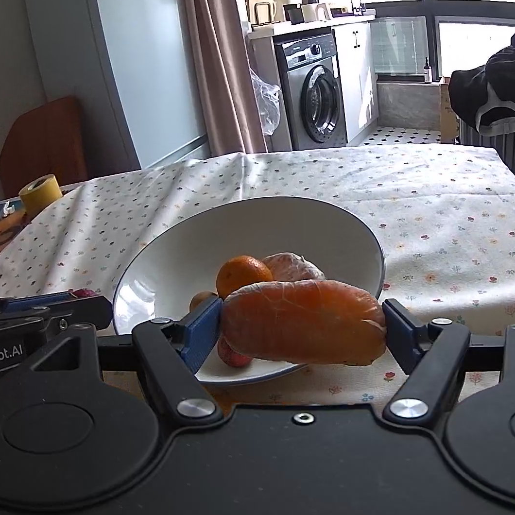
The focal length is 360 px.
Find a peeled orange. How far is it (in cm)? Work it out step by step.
Pixel: (303, 324)
Opposite edges: (220, 319), (385, 324)
Span in pixels = √((385 - 220)² + (324 - 319)²) = 165 px
Actual span ≈ 6.0 cm
Depth = focal length · actual span / span in pixels = 360 · 6.0 / 165 = 13.1 cm
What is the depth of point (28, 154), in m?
1.002
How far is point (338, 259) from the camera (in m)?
0.287
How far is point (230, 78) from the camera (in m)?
1.260
